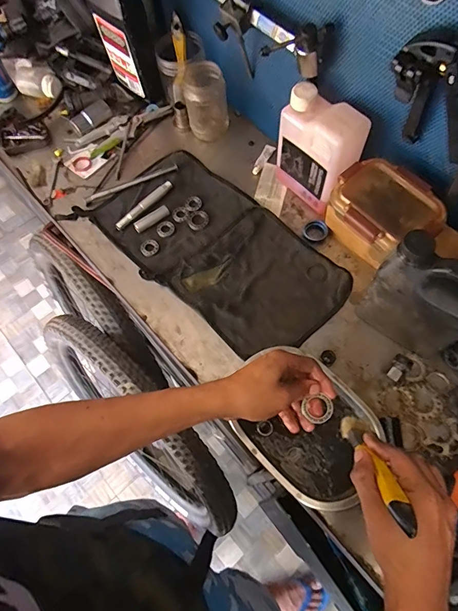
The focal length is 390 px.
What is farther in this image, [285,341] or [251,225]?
[251,225]

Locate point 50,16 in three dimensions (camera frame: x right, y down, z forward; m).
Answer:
(-0.374, -0.605, 0.827)

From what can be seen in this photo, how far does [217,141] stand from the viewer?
2.560 feet

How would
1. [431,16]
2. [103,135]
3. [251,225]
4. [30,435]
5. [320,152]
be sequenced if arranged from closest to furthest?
1. [30,435]
2. [431,16]
3. [320,152]
4. [251,225]
5. [103,135]

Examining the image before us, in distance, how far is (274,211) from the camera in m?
0.696

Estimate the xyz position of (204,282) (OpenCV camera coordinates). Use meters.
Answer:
(-0.040, -0.037, 0.640)

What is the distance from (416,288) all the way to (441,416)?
0.666 feet

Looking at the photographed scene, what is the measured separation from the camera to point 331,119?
0.556m

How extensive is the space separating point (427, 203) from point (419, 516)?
0.374 m

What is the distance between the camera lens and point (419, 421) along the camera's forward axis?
542 mm

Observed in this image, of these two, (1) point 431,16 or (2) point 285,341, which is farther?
(2) point 285,341

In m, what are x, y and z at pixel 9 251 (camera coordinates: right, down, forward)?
(-0.900, -0.220, 1.617)

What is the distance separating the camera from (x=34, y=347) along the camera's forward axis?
1.517 metres

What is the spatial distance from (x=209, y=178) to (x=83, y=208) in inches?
9.13

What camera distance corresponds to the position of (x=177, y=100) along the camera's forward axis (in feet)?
2.533

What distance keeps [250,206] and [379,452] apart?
0.442 metres

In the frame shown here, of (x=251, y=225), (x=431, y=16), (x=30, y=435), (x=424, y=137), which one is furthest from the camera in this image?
(x=251, y=225)

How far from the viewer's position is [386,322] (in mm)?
564

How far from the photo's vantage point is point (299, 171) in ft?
2.110

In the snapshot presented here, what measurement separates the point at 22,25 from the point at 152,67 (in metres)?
0.328

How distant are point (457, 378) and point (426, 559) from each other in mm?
293

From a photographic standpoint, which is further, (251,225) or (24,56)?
(24,56)

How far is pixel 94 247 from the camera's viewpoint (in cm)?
67.2
